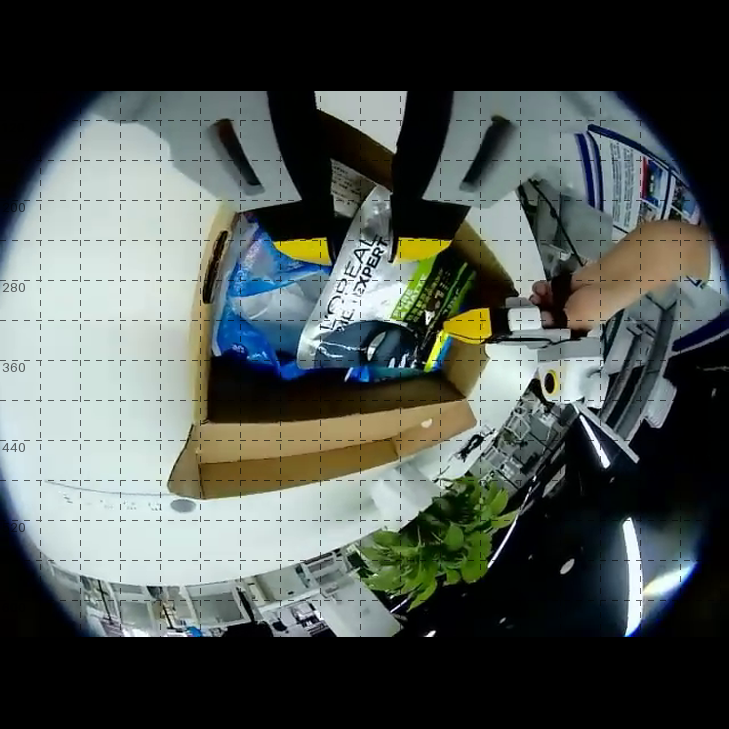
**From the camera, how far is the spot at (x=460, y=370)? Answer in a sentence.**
The spot at (x=460, y=370) sits about 29.6 centimeters away.

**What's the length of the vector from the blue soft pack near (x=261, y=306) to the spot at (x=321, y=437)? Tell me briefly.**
About 14.4 centimeters.

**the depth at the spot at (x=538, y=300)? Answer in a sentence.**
It's about 21.4 centimeters away.

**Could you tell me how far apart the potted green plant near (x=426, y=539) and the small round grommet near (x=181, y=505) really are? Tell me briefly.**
Close to 44.6 centimeters.

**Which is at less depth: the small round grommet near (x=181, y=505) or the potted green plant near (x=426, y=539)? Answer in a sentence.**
I'd say the small round grommet.

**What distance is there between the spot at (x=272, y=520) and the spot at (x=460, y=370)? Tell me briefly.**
Estimated: 41.9 centimeters.

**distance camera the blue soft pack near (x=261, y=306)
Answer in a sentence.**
It's 12.0 centimeters away.

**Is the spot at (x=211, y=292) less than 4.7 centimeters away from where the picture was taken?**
nope

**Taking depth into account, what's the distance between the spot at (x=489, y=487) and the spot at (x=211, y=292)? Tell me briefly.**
Roughly 62.2 centimeters.

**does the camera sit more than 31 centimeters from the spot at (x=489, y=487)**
yep

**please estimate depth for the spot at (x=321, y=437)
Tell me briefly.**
22.3 centimeters from the camera.

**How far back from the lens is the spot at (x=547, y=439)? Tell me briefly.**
Roughly 443.2 centimeters.

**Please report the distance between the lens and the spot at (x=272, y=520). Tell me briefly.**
About 36.5 centimeters.

